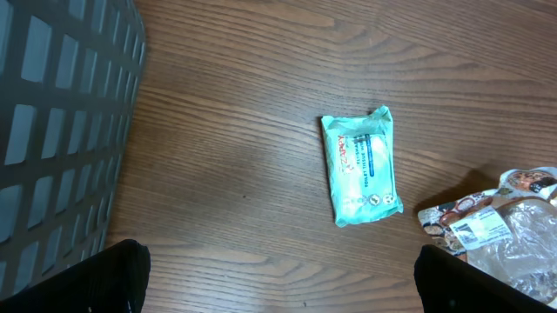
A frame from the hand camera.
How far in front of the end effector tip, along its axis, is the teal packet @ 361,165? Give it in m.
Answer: 0.20 m.
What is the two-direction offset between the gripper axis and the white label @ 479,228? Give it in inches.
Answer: Right by 9 in, then down by 5 in.
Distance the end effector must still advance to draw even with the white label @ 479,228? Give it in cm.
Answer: 17 cm.
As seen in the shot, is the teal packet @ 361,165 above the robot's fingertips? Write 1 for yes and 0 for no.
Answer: 1.
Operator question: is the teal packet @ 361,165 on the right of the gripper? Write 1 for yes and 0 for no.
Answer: 1
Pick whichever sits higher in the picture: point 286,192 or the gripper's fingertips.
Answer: Point 286,192.
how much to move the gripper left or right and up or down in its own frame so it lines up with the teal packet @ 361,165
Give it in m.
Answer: Right by 0.09 m, then down by 0.07 m.
